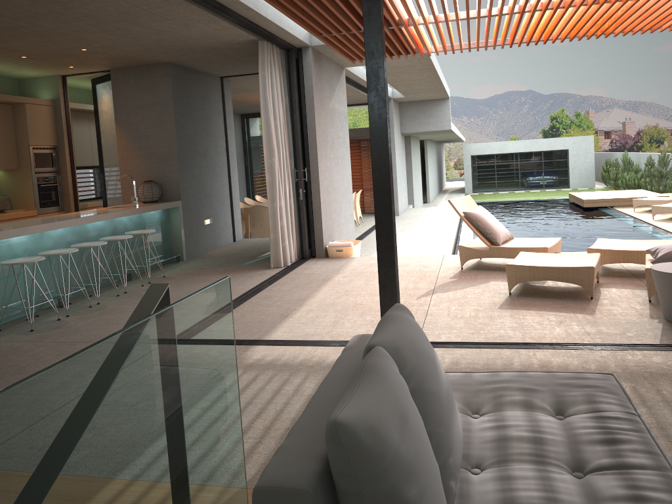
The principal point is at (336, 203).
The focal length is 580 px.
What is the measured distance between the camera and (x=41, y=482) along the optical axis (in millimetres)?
1134

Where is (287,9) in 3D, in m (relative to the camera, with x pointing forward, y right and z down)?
(5.49, -0.46, -1.83)

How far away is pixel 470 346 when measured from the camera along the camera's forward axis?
405 centimetres

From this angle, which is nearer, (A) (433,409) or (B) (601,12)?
(A) (433,409)

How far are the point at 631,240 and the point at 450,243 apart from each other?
179 inches

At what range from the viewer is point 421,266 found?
7.19 meters

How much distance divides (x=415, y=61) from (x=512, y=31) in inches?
104

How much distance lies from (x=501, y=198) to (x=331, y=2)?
77.7 feet

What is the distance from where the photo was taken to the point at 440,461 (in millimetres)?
1560

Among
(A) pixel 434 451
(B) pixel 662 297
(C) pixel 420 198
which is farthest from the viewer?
(C) pixel 420 198

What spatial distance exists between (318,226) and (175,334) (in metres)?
6.57

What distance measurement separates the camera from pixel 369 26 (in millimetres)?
3836

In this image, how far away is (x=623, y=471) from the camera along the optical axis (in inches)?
66.4

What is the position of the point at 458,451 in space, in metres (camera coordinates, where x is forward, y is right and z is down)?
(1.67, 0.35, 0.71)

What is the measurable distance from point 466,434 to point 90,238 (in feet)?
19.4

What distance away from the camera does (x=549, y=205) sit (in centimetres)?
1663

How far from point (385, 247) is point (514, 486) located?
2.36 meters

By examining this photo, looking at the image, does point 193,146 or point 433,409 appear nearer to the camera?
point 433,409

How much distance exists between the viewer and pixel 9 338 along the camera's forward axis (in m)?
5.02

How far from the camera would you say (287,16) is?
5.54 m

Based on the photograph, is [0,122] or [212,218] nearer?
[0,122]

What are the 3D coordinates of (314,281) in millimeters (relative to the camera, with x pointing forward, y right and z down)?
(6697, -246, 899)

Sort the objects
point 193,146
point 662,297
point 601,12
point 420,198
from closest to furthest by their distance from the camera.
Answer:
1. point 662,297
2. point 601,12
3. point 193,146
4. point 420,198
